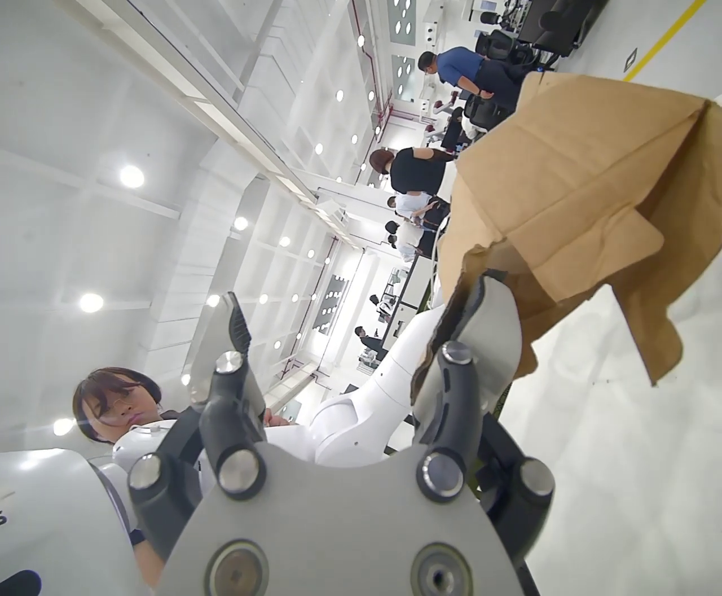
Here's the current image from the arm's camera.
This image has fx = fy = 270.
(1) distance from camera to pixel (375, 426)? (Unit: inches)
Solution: Roughly 15.2 inches.
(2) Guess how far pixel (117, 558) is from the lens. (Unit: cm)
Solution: Depth: 21.5 centimeters.
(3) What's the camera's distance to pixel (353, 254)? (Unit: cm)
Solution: It's 683.3 centimeters away.
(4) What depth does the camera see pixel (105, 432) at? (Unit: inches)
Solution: The depth is 23.7 inches.
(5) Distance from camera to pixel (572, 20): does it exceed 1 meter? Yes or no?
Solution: yes
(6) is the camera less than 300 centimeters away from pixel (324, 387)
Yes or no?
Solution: no
